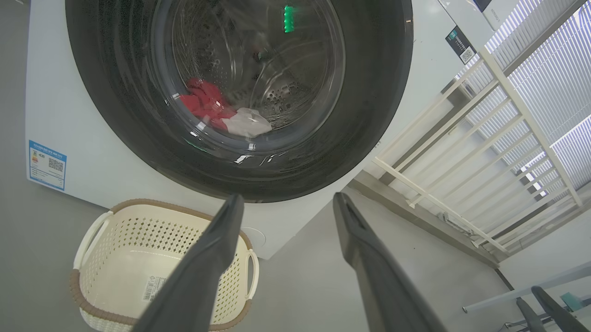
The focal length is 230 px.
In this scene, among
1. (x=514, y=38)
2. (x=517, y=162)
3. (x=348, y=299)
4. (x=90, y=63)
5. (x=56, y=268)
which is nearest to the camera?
(x=90, y=63)

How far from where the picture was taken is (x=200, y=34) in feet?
1.225

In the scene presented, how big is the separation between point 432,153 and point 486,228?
3.920ft

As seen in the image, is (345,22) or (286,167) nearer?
(345,22)

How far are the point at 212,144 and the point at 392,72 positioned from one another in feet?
1.069

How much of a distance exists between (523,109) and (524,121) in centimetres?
11.1

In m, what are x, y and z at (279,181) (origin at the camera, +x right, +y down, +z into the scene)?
(-0.031, 0.039, 0.421)

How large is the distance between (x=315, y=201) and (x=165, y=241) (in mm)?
347

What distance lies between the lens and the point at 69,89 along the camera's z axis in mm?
333

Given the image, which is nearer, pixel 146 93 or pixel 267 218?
pixel 146 93

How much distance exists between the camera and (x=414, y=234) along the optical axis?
156.2 cm

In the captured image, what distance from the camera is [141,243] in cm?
47.7

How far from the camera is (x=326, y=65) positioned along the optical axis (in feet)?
1.190

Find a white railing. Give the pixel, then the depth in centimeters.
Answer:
(461, 151), 155.3 centimeters

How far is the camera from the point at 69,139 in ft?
1.251

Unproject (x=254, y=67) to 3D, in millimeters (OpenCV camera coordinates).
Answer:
(-76, -175, 415)

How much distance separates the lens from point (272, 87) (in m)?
0.433

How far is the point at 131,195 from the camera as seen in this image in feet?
1.532
